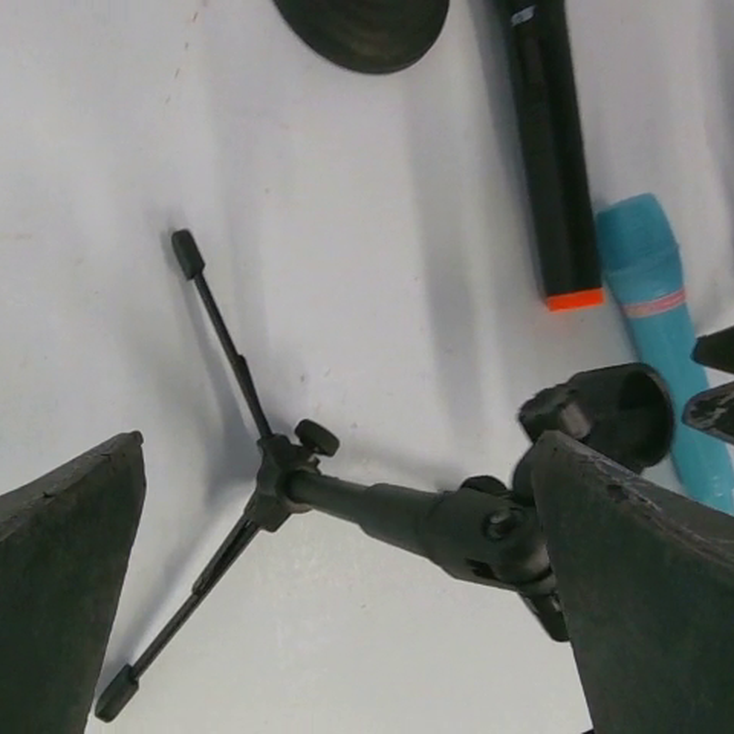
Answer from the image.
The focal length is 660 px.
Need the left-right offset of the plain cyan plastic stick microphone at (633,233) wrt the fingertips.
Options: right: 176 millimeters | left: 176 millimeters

right: 176 millimeters

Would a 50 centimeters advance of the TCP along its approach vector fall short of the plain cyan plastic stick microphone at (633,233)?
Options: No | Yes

No

